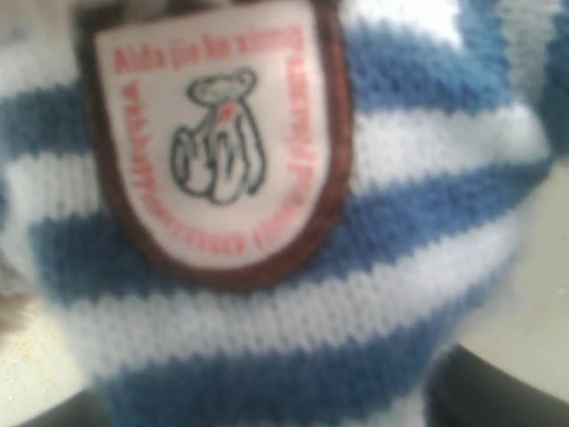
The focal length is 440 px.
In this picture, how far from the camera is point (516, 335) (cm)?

That's 19.7 cm.

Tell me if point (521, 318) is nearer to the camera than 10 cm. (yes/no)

No

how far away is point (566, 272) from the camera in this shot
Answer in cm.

Point (566, 272) sits about 18.6 cm away.

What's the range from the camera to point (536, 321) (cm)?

Somewhere near 19.3 cm.

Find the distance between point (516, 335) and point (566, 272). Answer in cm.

3.5 cm

